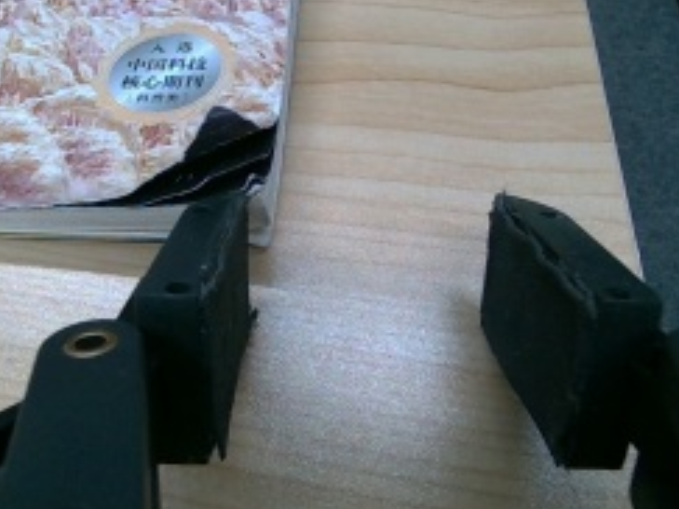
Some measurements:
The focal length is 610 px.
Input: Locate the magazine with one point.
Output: (x=4, y=57)
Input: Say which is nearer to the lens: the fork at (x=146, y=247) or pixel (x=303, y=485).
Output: No fork in view, so I can't say.
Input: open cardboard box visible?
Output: No.
